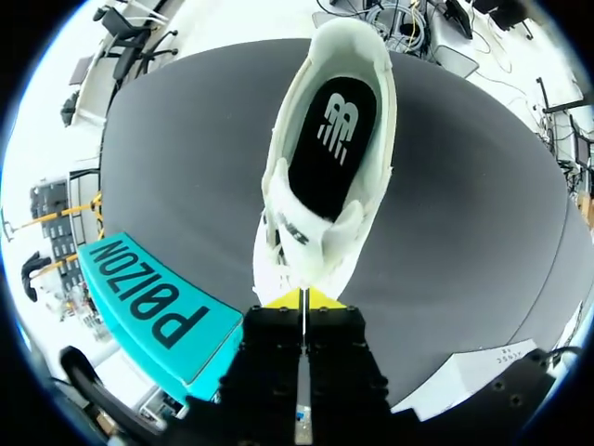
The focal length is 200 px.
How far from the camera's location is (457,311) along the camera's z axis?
192mm

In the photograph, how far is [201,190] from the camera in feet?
0.818

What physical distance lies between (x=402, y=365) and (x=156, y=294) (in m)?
0.430

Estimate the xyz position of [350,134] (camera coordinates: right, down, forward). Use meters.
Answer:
(0.041, -0.070, 0.149)

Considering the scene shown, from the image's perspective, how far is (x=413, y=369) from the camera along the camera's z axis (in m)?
0.227

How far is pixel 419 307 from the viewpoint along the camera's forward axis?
8.11 inches

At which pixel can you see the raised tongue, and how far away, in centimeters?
[302,243], 11.1 centimeters

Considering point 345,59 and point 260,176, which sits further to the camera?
point 260,176

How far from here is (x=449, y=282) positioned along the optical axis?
189 millimetres

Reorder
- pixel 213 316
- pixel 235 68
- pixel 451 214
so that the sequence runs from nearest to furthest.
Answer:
1. pixel 451 214
2. pixel 235 68
3. pixel 213 316

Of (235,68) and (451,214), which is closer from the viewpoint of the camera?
(451,214)

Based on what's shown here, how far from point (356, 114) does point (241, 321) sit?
308mm

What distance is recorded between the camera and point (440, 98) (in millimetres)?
150

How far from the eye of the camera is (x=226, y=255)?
0.260 meters

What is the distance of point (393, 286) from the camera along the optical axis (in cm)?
21.0

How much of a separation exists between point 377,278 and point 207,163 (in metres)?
0.265

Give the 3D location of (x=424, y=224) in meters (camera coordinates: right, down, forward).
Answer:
(0.137, 0.006, 0.187)

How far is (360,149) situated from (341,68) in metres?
0.069
